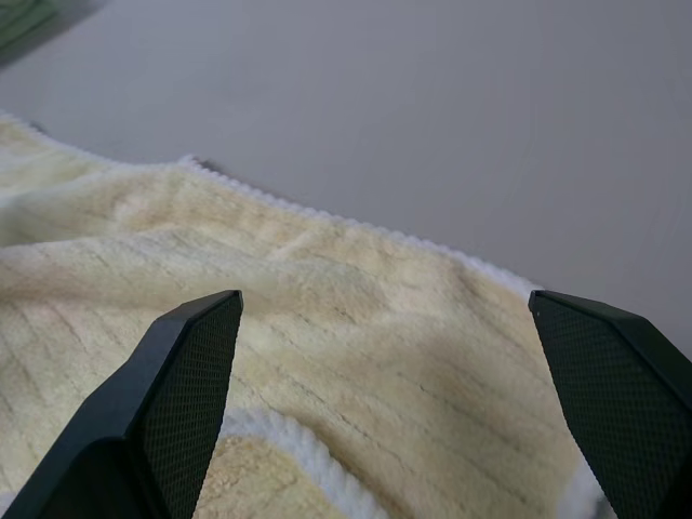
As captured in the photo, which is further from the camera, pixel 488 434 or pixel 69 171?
pixel 69 171

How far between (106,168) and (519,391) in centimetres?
26.7

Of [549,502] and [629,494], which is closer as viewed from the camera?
[629,494]

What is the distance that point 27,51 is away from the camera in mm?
394

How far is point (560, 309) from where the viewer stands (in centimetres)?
9.1

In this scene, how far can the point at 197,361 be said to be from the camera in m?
0.074

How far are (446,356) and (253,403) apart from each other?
7.7 cm

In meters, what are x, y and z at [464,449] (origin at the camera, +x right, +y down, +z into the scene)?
(0.041, 0.064, 0.142)

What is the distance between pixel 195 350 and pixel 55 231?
22.0 centimetres

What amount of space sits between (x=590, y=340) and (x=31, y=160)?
347mm

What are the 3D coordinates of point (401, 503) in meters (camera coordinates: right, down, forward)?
(0.019, 0.078, 0.135)

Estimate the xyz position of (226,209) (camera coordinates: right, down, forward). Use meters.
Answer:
(-0.062, -0.027, 0.230)

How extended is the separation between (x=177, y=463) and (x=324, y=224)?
0.155 meters

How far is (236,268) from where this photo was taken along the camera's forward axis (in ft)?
0.673

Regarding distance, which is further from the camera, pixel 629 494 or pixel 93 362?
pixel 93 362

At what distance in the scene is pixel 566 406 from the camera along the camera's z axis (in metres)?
0.088

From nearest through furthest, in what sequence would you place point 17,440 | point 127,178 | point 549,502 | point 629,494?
point 629,494 < point 549,502 < point 17,440 < point 127,178

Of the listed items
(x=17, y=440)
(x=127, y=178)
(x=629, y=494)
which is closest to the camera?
(x=629, y=494)

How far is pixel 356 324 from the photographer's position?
0.178 metres

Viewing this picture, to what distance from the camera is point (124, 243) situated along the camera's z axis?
0.226 metres

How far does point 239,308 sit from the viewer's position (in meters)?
0.103

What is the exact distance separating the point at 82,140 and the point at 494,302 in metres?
0.291

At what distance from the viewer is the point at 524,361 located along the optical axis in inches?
6.20
